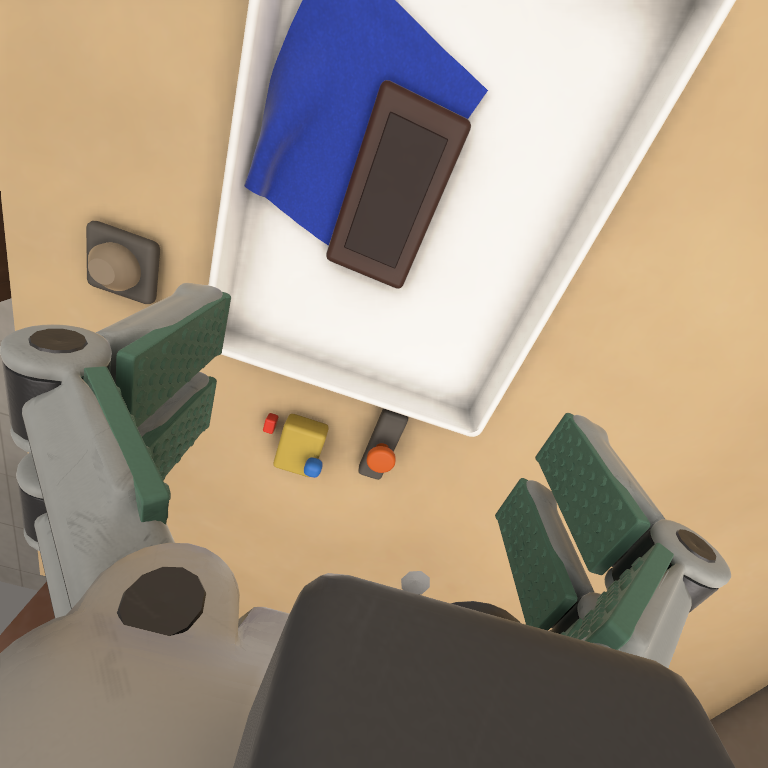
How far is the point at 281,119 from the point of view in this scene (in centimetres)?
34.8

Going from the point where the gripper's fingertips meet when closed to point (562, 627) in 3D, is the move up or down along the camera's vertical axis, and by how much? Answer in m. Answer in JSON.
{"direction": "down", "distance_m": 0.053}

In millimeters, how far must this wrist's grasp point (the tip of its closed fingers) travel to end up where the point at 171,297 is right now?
71

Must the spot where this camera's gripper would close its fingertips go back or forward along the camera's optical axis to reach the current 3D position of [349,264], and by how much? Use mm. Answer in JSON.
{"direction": "forward", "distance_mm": 269}

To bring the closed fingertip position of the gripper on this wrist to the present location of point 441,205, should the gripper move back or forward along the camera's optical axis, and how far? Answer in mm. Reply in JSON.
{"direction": "forward", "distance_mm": 255}

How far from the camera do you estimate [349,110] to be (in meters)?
0.354

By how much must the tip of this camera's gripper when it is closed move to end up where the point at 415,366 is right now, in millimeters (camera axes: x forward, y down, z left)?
(339, -33, -38)

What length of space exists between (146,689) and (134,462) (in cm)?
3.2

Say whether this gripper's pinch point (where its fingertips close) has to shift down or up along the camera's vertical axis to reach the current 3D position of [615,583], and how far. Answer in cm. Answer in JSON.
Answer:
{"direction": "down", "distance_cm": 3.0}

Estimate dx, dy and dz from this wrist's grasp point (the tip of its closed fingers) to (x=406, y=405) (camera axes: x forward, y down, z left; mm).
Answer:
(317, 12, -27)

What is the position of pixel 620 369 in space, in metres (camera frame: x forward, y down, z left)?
(0.472, -0.017, -0.278)

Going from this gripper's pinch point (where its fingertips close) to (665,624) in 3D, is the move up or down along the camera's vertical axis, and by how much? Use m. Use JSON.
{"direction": "down", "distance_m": 0.031}

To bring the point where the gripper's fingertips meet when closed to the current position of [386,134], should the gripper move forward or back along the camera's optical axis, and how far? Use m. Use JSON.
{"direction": "forward", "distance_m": 0.211}

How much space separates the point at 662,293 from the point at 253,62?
441 millimetres

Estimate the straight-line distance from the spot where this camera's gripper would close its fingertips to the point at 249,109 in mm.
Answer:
325

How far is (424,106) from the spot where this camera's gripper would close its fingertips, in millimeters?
321

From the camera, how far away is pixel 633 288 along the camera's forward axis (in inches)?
16.81

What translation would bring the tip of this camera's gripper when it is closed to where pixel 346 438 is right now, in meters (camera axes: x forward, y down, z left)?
(0.405, 0.061, 0.049)

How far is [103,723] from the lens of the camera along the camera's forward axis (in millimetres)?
33

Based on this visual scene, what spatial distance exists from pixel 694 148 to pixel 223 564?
49.6 centimetres
